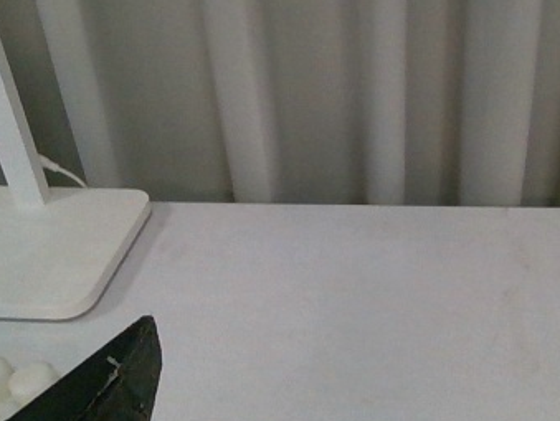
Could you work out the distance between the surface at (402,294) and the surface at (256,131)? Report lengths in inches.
8.8 in.
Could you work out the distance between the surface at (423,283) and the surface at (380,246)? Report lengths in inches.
2.3 in.
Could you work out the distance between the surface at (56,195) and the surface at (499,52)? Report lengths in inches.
16.0 in.
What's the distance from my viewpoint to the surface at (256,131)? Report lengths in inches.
24.3 in.
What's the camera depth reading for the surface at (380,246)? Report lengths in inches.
21.0 in.
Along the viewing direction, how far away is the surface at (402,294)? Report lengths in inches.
18.9 in.
